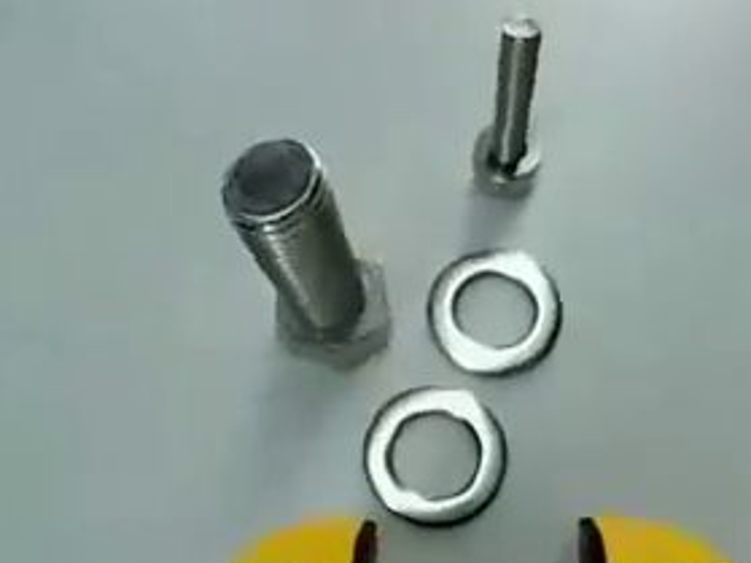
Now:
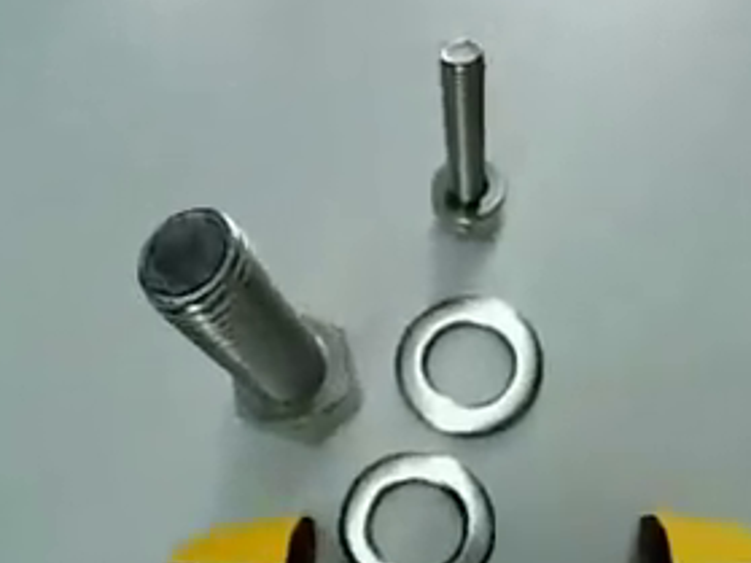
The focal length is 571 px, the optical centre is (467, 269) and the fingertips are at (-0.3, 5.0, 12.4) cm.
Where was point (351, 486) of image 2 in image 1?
[376, 414]
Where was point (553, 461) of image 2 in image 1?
[564, 406]
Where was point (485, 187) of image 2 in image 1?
[524, 150]
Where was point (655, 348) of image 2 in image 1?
[663, 315]
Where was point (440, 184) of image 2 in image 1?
[482, 144]
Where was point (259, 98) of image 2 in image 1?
[306, 49]
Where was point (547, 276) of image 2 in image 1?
[572, 237]
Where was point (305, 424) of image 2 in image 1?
[338, 350]
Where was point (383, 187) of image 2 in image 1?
[425, 141]
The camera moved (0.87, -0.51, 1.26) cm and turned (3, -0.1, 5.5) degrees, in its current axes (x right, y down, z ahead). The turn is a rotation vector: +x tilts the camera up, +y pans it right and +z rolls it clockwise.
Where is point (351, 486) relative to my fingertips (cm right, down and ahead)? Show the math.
Match in image 1: (376, 414)
Lens distortion: too large to triangulate
Estimated depth ≈ 12.7 cm
Right of the camera ≈ -2.8 cm
Down from the camera ≈ 5.1 cm
From the fingertips = (right, down, depth) − fingertips = (-2.8, 5.1, 12.7) − (-0.3, 5.0, 12.4) = (-2.5, 0.1, 0.3) cm
Would the fingertips close on that exact spot? maybe
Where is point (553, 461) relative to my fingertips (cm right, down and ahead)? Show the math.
Match in image 1: (564, 406)
Lens distortion: too large to triangulate
Estimated depth ≈ 13.0 cm
Right of the camera ≈ 2.0 cm
Down from the camera ≈ 4.6 cm
From the fingertips = (right, down, depth) − fingertips = (2.0, 4.6, 13.0) − (-0.3, 5.0, 12.4) = (2.3, -0.4, 0.6) cm
Would the fingertips close on that exact spot? maybe
